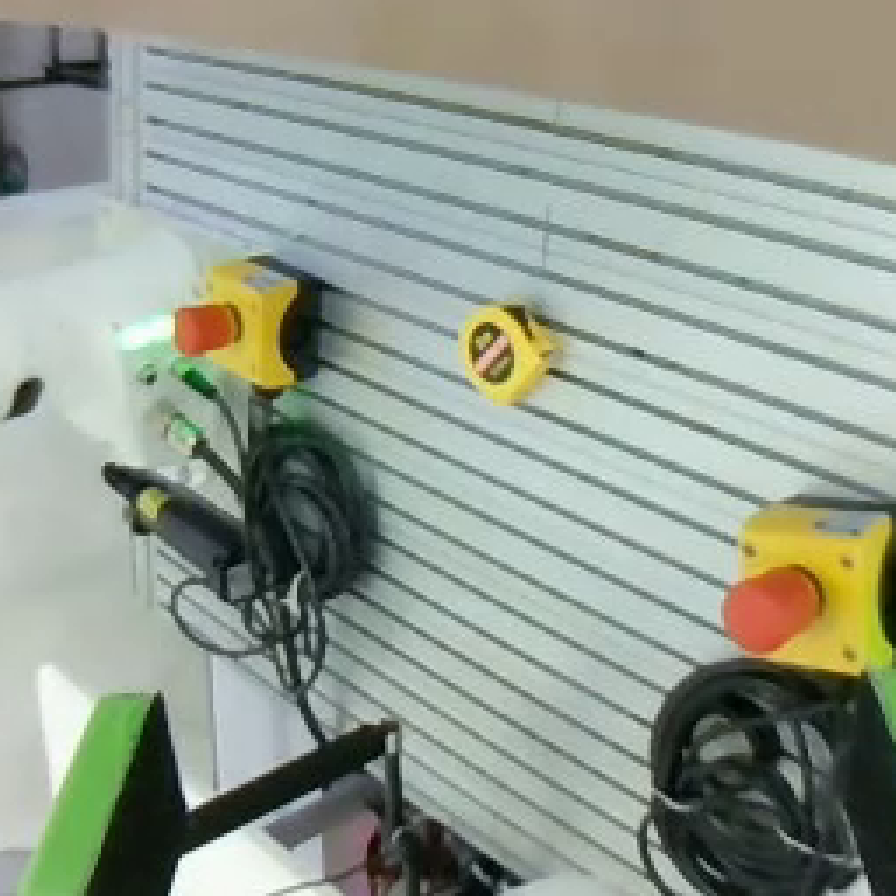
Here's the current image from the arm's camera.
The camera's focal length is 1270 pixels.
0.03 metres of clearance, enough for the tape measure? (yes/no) no
